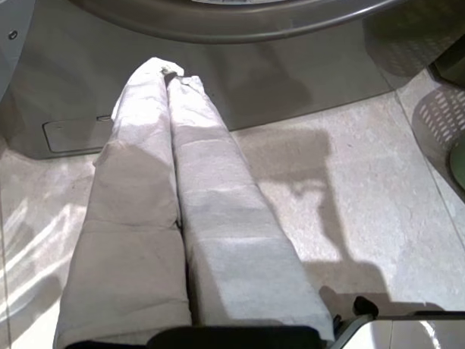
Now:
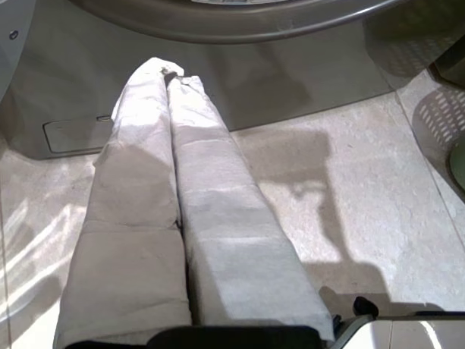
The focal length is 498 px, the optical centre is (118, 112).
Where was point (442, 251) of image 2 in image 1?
[442, 251]
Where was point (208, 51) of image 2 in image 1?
[208, 51]
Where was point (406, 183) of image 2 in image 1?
[406, 182]
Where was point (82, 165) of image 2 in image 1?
[82, 165]
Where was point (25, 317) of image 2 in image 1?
[25, 317]
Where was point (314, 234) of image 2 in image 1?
[314, 233]
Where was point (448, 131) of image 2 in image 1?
[448, 131]
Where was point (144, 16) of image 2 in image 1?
[144, 16]
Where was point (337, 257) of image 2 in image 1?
[336, 257]
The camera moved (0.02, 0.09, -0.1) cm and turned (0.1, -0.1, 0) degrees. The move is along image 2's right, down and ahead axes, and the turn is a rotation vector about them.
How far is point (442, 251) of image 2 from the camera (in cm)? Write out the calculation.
In image 1: (442, 251)
Lens distortion: too large to triangulate
Depth ~ 73.5 cm
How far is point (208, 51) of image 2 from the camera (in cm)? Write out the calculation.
In image 1: (208, 51)
Lens distortion: small
Corrected for the turn = (208, 51) rotated by (-0.1, 0.1, 0) degrees = (209, 52)
Parallax in x = 209 - 208 = 1 px, too small to triangulate
Depth ~ 53.7 cm
